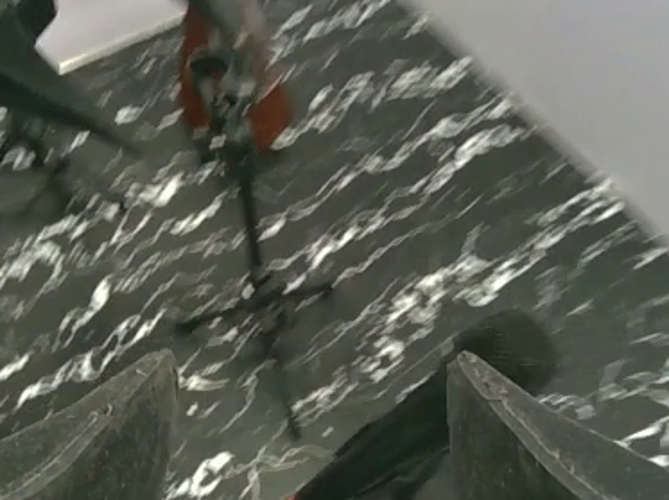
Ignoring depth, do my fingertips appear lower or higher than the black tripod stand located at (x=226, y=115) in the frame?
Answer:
lower
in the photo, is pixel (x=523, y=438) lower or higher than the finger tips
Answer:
lower
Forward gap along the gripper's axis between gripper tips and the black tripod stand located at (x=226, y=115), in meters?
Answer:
~0.26 meters
